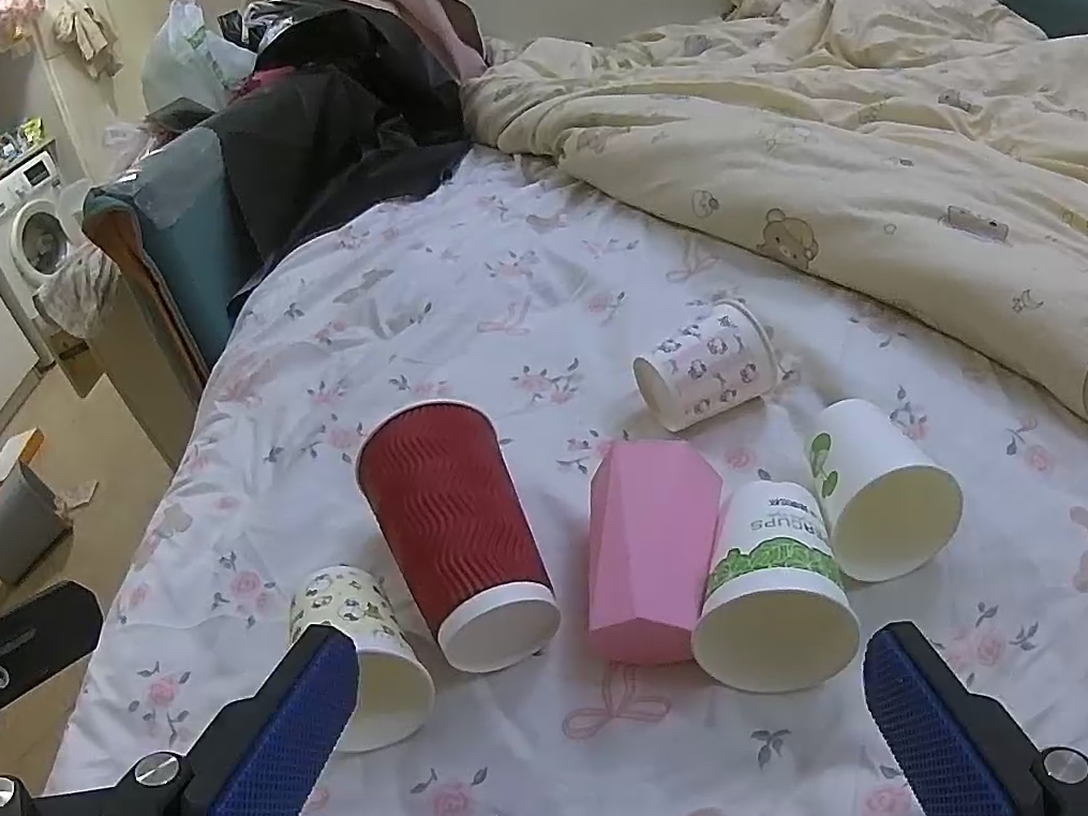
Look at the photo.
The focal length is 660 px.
Input: Suppose someone exchanges the positions of the red ribbed cup near x=431, y=472 and the white cartoon-print cup near x=717, y=366; where would the white cartoon-print cup near x=717, y=366 sit relative to the red ribbed cup near x=431, y=472 in the photo, right or left?
Output: left
Input: Turning the picture a quarter turn clockwise, is the red ribbed cup near x=431, y=472 then above or below the white cartoon-print cup near x=717, y=366?
Output: above
